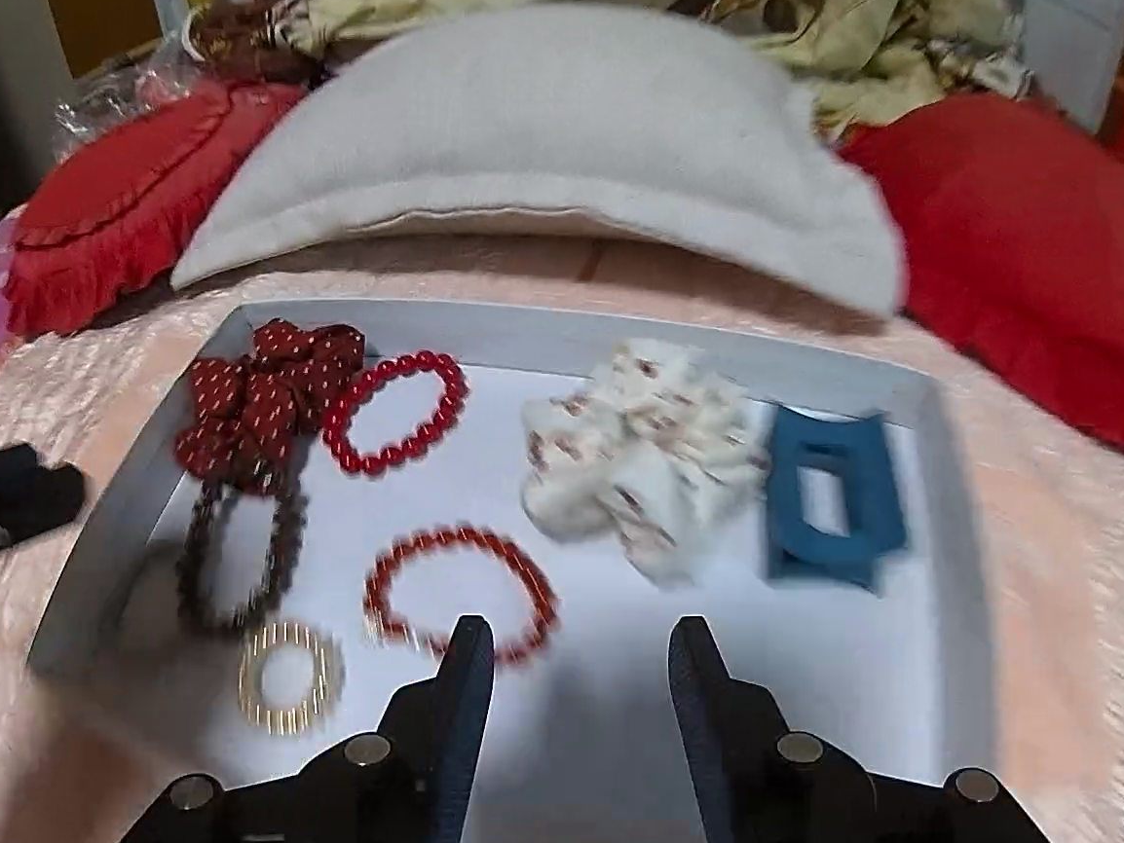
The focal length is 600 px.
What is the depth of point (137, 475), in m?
0.216
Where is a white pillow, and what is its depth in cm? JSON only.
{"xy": [632, 119], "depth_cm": 24.6}
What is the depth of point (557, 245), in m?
0.328
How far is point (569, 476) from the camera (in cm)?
18.6
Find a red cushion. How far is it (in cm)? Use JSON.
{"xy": [1043, 264], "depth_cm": 24.5}
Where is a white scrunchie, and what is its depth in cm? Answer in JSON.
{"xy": [654, 453], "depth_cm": 17.5}
